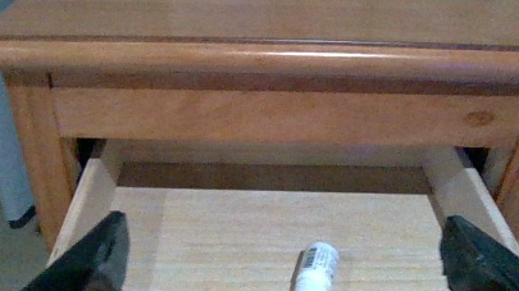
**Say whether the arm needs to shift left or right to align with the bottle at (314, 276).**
right

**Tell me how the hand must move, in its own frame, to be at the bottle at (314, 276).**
Right 0.054m, down 0.245m and forward 0.223m.

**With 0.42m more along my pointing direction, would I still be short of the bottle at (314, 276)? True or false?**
False.

